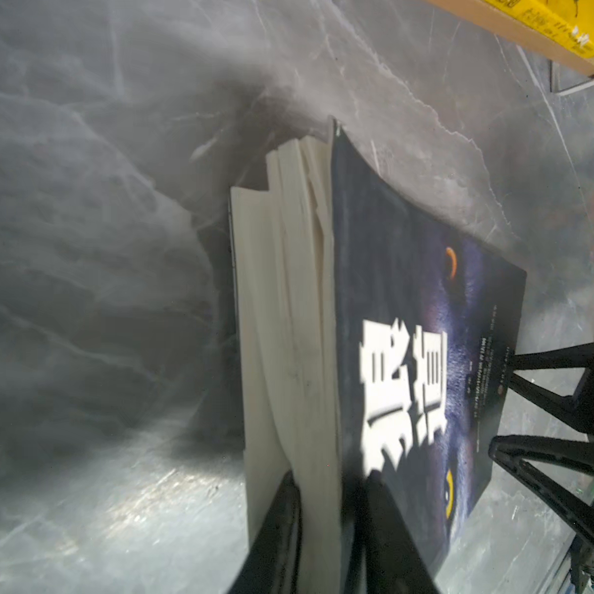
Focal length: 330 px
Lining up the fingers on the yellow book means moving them 12.7 cm right and 13.3 cm up.
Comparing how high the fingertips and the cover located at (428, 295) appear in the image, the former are lower.
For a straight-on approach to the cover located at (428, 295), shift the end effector 4.3 cm right and 2.3 cm up.
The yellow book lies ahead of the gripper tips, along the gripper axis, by 15.5 cm.
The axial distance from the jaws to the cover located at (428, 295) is 7.1 cm.
